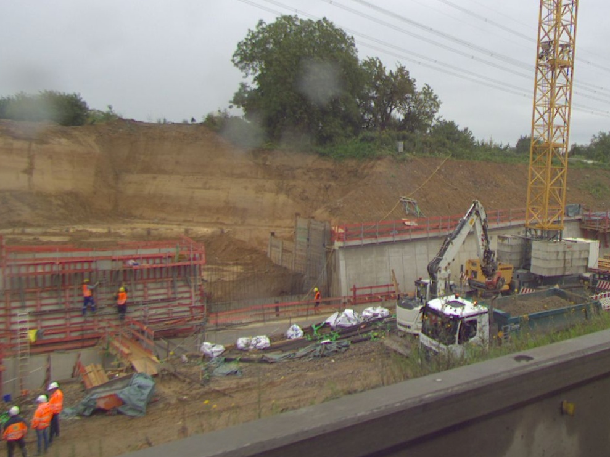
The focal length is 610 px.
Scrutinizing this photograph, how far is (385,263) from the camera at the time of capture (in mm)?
43914

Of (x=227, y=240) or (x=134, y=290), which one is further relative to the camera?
(x=227, y=240)

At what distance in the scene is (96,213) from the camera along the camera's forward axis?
181 ft

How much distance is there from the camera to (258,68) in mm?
71077

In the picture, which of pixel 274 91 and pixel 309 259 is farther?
pixel 274 91

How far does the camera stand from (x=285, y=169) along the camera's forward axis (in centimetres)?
6162

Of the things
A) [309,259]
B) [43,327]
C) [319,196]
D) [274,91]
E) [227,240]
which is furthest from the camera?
[274,91]

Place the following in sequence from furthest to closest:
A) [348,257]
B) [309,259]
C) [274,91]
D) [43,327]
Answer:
[274,91] > [309,259] > [348,257] > [43,327]

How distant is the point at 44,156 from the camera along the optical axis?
56600 millimetres

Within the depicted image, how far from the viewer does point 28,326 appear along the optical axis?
3215cm

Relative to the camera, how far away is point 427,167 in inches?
2319

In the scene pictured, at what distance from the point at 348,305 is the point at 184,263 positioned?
11.4 meters

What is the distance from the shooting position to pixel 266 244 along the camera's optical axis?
53.6 m

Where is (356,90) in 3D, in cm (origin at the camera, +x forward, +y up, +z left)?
(7337, 1618, -627)

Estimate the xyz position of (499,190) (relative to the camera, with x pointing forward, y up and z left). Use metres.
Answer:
(60.05, 3.73, -19.65)

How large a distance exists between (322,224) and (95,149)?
26507mm

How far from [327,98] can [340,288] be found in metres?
29.0

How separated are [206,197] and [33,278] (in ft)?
89.3

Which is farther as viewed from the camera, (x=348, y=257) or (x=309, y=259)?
(x=309, y=259)

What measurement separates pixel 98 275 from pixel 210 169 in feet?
95.3

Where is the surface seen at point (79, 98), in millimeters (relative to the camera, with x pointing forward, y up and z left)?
(80804, 16026, 28266)

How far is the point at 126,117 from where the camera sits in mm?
65604

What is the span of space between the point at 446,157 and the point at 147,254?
3703cm
